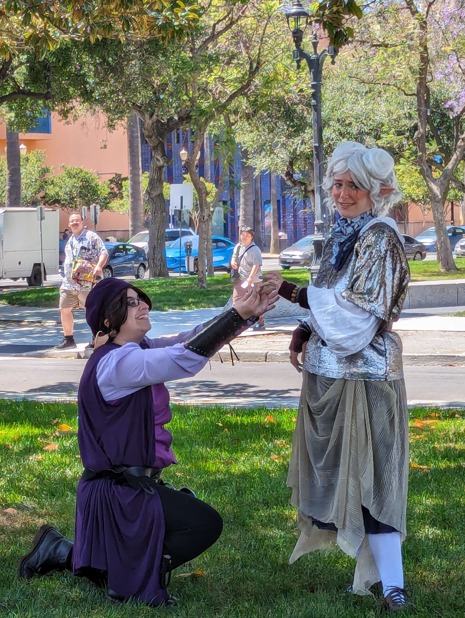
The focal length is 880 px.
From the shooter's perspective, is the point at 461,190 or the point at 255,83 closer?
the point at 255,83

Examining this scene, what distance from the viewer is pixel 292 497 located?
4032mm

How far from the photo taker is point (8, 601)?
3827mm

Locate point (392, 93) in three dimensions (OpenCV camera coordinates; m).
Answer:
(4.88, -6.57, 26.89)

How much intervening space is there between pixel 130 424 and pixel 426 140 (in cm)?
3520

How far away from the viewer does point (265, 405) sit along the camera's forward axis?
930cm

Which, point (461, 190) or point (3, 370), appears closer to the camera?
point (3, 370)

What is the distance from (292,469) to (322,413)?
0.38 meters

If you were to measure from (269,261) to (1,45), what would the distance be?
121 ft

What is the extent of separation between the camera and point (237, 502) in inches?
208

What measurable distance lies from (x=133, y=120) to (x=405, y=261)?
3536cm

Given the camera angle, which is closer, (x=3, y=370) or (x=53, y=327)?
(x=3, y=370)

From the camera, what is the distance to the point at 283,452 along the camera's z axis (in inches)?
258

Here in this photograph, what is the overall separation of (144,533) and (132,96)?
63.9 feet

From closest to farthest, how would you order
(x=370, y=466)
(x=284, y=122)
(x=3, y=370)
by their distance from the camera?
(x=370, y=466), (x=3, y=370), (x=284, y=122)

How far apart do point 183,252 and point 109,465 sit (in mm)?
32640

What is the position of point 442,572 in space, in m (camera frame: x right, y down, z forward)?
(0.98, 1.23, 4.11)

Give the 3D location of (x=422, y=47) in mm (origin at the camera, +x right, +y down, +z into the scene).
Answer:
(4621, -6348, 21411)

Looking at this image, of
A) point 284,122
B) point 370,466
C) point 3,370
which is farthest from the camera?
point 284,122

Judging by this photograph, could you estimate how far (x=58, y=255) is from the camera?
3076 centimetres

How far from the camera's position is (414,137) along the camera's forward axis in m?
27.4

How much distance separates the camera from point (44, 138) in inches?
2243

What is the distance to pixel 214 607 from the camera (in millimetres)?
3758
